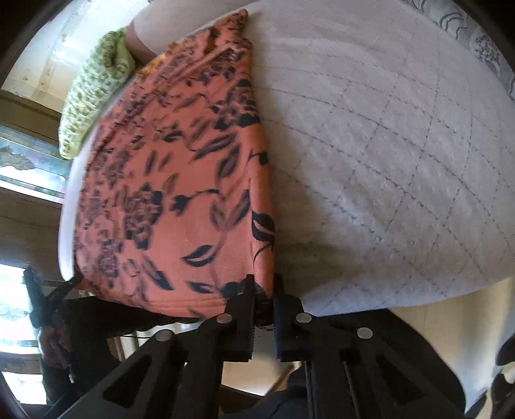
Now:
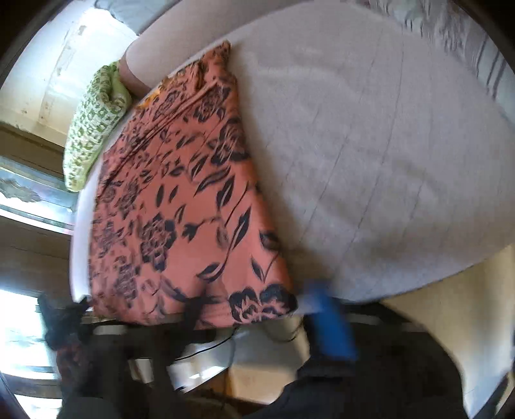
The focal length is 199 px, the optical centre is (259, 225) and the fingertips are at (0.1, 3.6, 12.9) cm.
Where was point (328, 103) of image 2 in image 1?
[358, 81]
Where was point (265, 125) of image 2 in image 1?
[281, 94]
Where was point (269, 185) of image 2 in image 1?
[283, 162]
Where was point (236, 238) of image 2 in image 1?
[236, 217]
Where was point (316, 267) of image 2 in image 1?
[332, 269]
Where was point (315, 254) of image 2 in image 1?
[333, 252]
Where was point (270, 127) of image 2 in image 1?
[287, 97]
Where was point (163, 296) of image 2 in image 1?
[145, 278]
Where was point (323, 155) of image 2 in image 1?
[351, 137]
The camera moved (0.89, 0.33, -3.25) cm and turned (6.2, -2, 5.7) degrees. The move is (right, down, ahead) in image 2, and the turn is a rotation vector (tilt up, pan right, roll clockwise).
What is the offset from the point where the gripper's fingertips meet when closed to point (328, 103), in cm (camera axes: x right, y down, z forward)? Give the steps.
Same point in image 1: (358, 81)
Lens distortion: too large to triangulate
Depth ≈ 16.6 cm
Right of the camera ≈ 7.0 cm
Down from the camera ≈ -12.4 cm
Offset = (right, down, depth) - fingertips = (7.0, -12.4, 16.6) - (0.1, 3.6, 12.9) = (6.9, -16.0, 3.7) cm
Would closing now pinch that exact spot? no
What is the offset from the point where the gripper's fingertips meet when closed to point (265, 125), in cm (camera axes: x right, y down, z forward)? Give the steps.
Same point in image 1: (281, 94)
Lens distortion: too large to triangulate
Depth ≈ 19.7 cm
Right of the camera ≈ 0.6 cm
Down from the camera ≈ -10.8 cm
Offset = (right, down, depth) - fingertips = (0.6, -10.8, 19.7) - (0.1, 3.6, 12.9) = (0.5, -14.4, 6.8) cm
Would closing now pinch that exact spot? no
